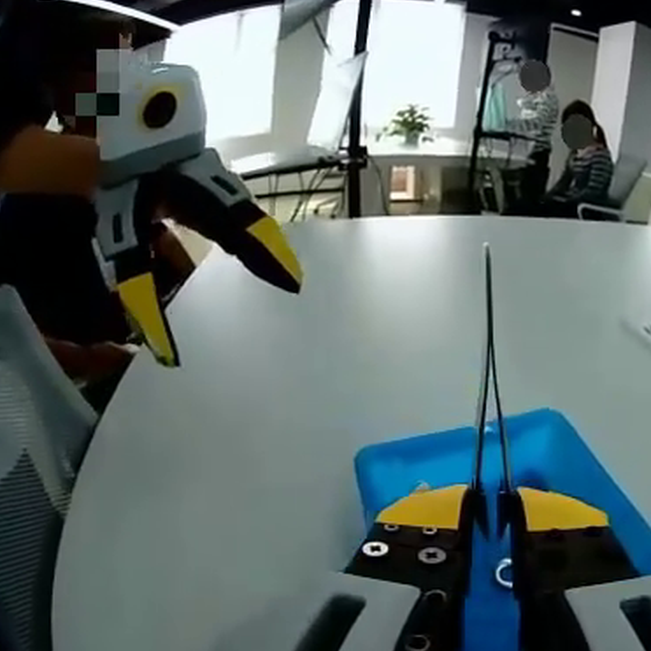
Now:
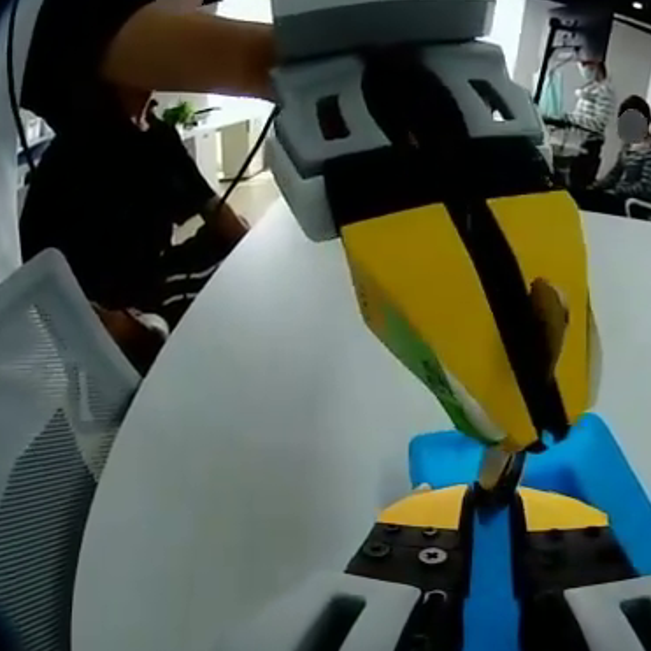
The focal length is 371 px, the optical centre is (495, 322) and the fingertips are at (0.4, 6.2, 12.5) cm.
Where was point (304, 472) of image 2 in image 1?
[267, 481]
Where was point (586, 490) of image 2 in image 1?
[554, 485]
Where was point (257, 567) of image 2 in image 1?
[230, 580]
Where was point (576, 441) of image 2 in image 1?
[535, 435]
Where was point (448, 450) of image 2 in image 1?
[397, 452]
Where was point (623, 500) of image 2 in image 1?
[596, 491]
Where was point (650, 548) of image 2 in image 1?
[637, 542]
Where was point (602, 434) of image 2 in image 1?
[562, 426]
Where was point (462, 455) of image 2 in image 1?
[413, 457]
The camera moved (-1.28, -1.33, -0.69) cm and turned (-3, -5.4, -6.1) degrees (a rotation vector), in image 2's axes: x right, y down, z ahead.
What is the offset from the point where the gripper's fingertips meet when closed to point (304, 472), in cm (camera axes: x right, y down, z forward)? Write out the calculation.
In image 1: (267, 481)
Lens distortion: too large to triangulate
Estimated depth ≈ 20.8 cm
Right of the camera ≈ -12.7 cm
Down from the camera ≈ 10.0 cm
Offset = (right, down, depth) - fingertips = (-12.7, 10.0, 20.8) - (0.4, 6.2, 12.5) = (-13.1, 3.8, 8.3) cm
Between the fingers? no
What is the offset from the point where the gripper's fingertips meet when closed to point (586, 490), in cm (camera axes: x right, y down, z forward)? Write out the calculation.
In image 1: (554, 485)
Lens distortion: too large to triangulate
Estimated depth ≈ 22.6 cm
Right of the camera ≈ 6.1 cm
Down from the camera ≈ 11.3 cm
Offset = (right, down, depth) - fingertips = (6.1, 11.3, 22.6) - (0.4, 6.2, 12.5) = (5.7, 5.1, 10.1) cm
Between the fingers? no
